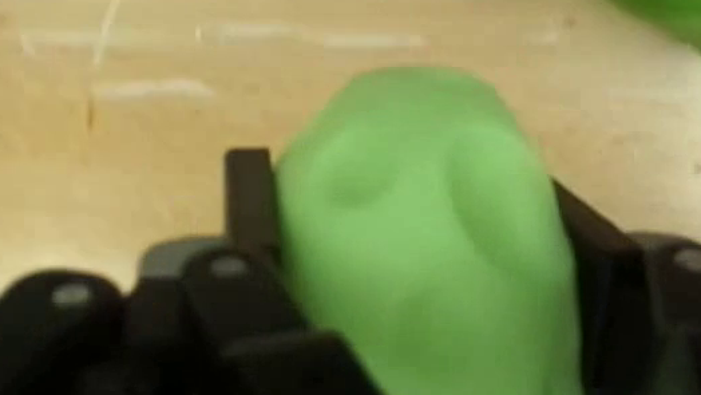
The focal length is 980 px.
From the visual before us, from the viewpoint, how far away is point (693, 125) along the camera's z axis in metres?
0.35

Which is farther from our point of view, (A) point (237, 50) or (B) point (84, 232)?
(B) point (84, 232)

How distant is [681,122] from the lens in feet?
1.16

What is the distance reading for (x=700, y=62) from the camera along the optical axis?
34.4 cm

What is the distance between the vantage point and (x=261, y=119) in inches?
13.62

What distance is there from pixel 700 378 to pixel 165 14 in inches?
10.37

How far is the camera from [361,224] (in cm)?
14.1

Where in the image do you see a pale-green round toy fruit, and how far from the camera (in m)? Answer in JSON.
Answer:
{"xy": [432, 287], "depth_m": 0.140}

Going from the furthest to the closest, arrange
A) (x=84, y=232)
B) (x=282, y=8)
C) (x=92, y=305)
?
(x=84, y=232)
(x=282, y=8)
(x=92, y=305)

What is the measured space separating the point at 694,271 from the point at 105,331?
74 millimetres

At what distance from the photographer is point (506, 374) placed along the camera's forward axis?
0.457 feet

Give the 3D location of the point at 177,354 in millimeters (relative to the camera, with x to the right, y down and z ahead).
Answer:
(-21, 19, 118)

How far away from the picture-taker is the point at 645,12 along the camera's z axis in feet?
0.96

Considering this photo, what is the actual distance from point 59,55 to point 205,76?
5.2 cm

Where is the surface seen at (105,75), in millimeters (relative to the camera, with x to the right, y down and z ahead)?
(-86, -43, 337)

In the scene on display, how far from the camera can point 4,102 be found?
0.34 m

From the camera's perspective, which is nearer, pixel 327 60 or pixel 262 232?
pixel 262 232
